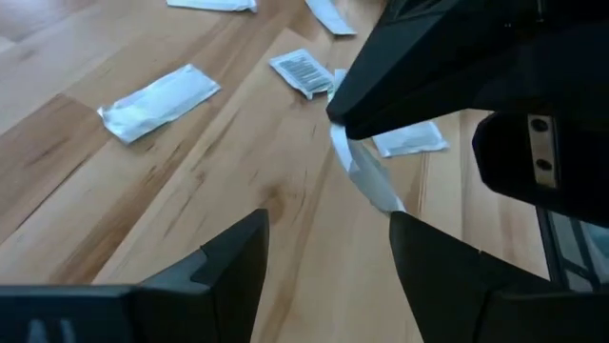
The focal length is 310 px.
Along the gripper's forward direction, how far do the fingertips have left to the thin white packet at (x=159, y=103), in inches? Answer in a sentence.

Only counting the approach direction, the thin white packet at (x=159, y=103) is forward of the fingertip plane by 4.9 inches.

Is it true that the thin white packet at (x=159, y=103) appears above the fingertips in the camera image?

Yes.

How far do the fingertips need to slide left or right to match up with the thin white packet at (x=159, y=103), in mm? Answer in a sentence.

Lining my fingers up with the thin white packet at (x=159, y=103) takes a sideways move of 115 millimeters left.

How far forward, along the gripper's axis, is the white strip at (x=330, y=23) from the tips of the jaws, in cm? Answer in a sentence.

Only counting the approach direction, the white strip at (x=330, y=23) is forward of the fingertip plane by 30.6 centimeters.

